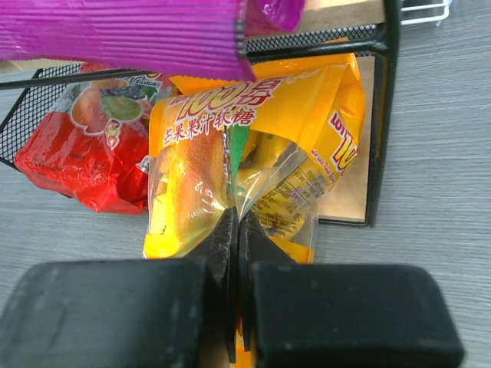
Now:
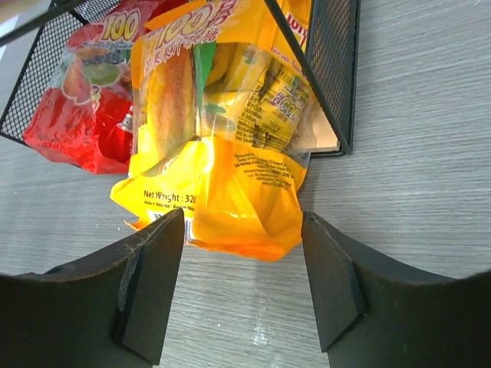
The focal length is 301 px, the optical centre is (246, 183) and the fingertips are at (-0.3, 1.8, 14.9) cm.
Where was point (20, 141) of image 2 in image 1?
[8, 162]
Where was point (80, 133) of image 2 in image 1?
[88, 166]
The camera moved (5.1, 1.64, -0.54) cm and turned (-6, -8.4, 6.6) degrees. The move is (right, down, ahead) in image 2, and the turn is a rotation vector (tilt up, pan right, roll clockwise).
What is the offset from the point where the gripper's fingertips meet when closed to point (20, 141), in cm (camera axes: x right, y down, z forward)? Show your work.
Match in image 1: (8, 162)
Lens distortion: small
With the camera's turn undone = (8, 162) rotated by (6, 8.4, -6.6) degrees = (69, 156)
Parallax in x = 69 - 20 = 49 px
Pixels from centre = 69 - 246 = -177 px
Depth = (focal length * move right - pixels from centre * move ahead) / parallax = (301 * 5.1 - (-177) * (-0.54)) / 49 = (1535.1 - 95.58) / 49 = 1439.52 / 49 = 29.4 cm
Right of the camera: about -22.4 cm
Down from the camera: about -4.2 cm
From the fingertips = (right, down, depth) - fingertips = (-22.4, -4.2, 29.4) - (-0.3, 1.8, 14.9) = (-22.1, -6.0, 14.5) cm
Between the fingers? no
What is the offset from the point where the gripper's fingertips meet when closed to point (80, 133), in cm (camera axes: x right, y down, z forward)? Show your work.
Match in image 1: (88, 166)
Lens distortion: small
With the camera's turn undone = (88, 166) rotated by (6, 8.4, -6.6) degrees = (137, 151)
Parallax in x = 137 - 80 = 57 px
Pixels from centre = 137 - 246 = -109 px
Depth = (focal length * move right - pixels from centre * move ahead) / parallax = (301 * 5.1 - (-109) * (-0.54)) / 57 = (1535.1 - 58.86) / 57 = 1476.24 / 57 = 25.9 cm
Right of the camera: about -14.4 cm
Down from the camera: about -4.3 cm
From the fingertips = (right, down, depth) - fingertips = (-14.4, -4.3, 25.9) - (-0.3, 1.8, 14.9) = (-14.1, -6.1, 11.0) cm
Between the fingers? no
